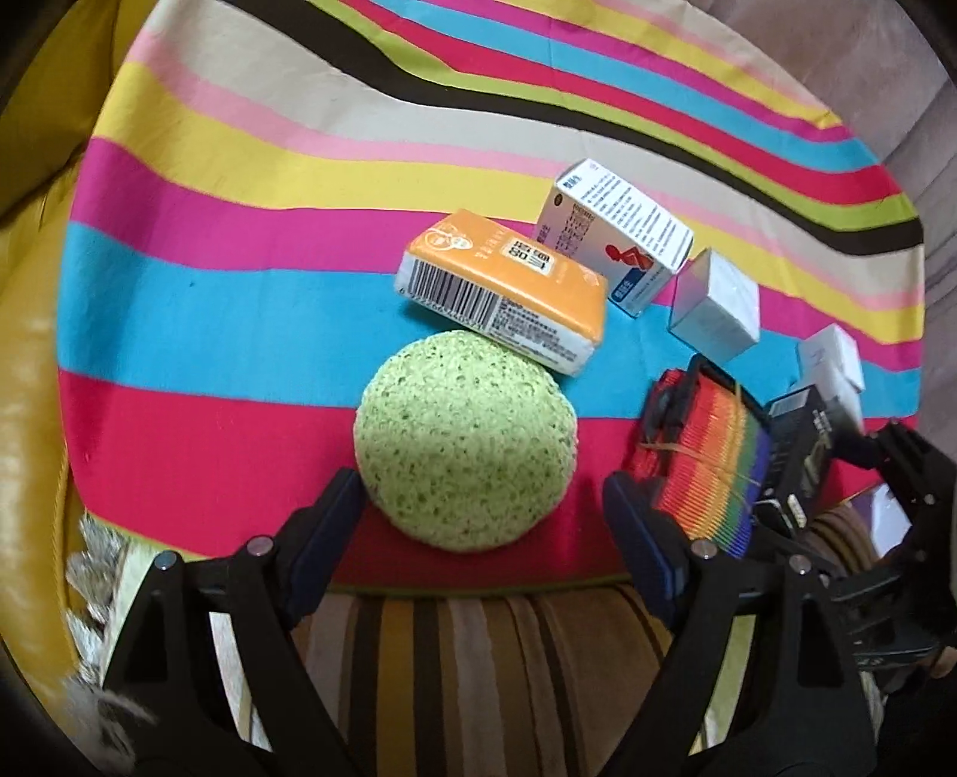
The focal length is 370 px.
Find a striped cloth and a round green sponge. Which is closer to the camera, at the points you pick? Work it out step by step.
Striped cloth: at (270, 149), depth ≈ 15.7 cm
Round green sponge: at (466, 433), depth ≈ 12.2 cm
Compare the depths: 12.2 < 15.7
Answer: round green sponge
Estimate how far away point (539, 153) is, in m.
0.216
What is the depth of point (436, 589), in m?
0.113
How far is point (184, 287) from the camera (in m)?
0.131
